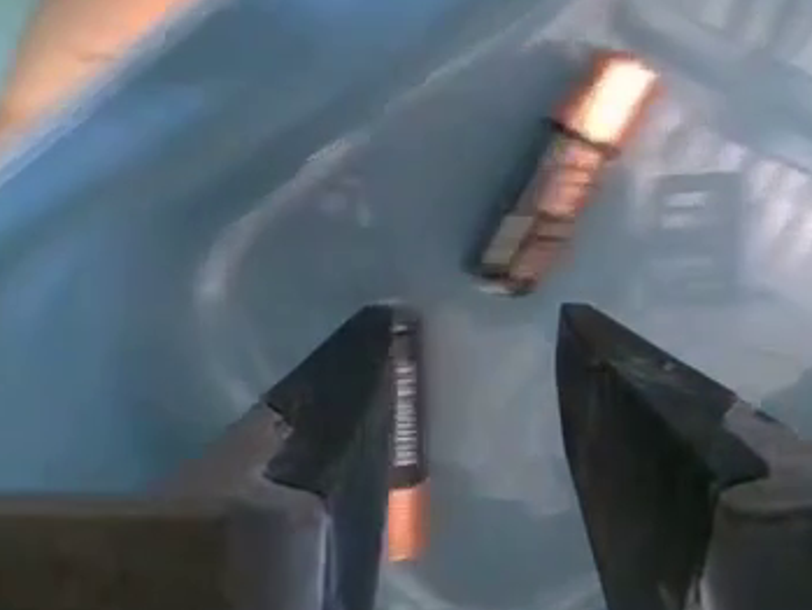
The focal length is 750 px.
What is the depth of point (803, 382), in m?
0.149
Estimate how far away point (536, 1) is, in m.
0.145
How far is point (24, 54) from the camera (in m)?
0.159
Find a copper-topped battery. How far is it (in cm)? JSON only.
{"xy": [599, 117], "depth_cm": 14.1}
